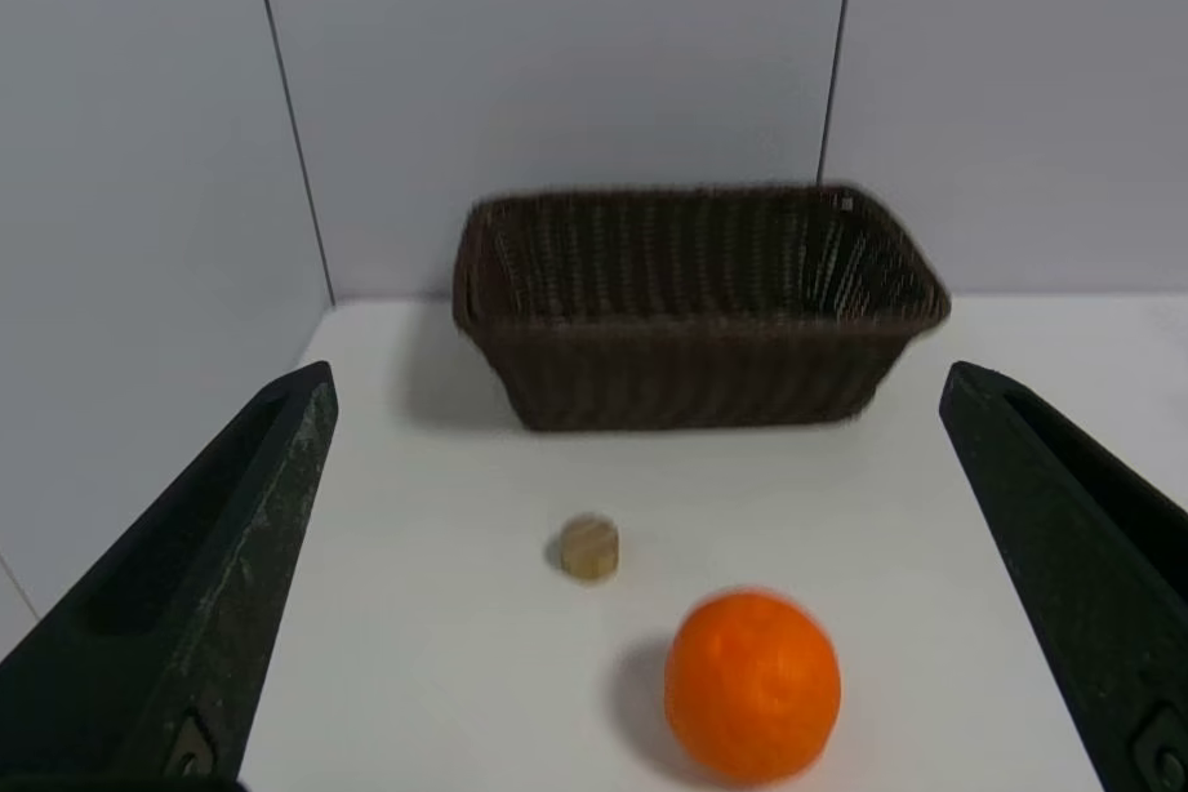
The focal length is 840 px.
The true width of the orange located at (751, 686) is 7.0 centimeters.
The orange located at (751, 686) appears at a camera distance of 32.1 centimeters.
